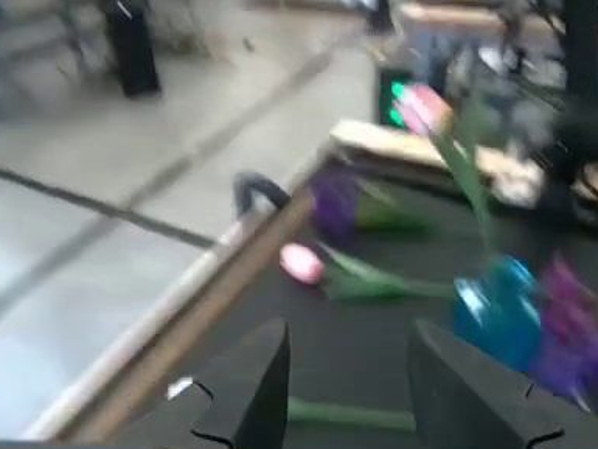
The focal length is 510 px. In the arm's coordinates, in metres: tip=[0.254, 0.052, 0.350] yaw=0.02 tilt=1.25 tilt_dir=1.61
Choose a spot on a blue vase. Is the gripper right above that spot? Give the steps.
Blue vase: at (496, 316)
Spot straight below the gripper: below the picture
Error right in the picture: about 0.157 m
Error up in the picture: about 0.270 m
Picture right, in the arm's axes = (cos(yaw), sin(yaw)) = (cos(0.02), sin(0.02)) = (1.000, 0.020)
Picture up, in the arm's axes = (-sin(yaw), cos(yaw)) = (-0.020, 1.000)
Move = error right * picture right + error up * picture up = 0.157 * (1.000, 0.020) + 0.270 * (-0.020, 1.000) = (0.152, 0.273) m
Target = tip + move = (0.254, 0.052) + (0.152, 0.273) = (0.406, 0.325) m
Length of the move = sqrt(0.152^2 + 0.273^2) = 0.312 m
Lined up (within 0.02 m)? 0.312 >= 0.02, so no
